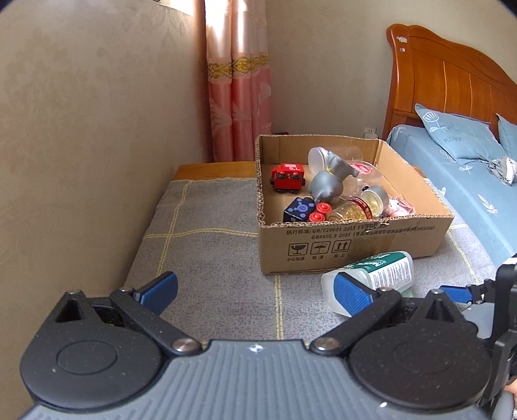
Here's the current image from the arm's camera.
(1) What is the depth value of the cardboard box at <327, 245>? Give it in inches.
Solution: ~9.6 in
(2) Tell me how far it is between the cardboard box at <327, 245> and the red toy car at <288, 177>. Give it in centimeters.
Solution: ~14.8 cm
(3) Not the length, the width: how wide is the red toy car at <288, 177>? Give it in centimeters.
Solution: ~5.1 cm
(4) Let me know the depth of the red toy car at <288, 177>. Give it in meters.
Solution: ~0.359 m
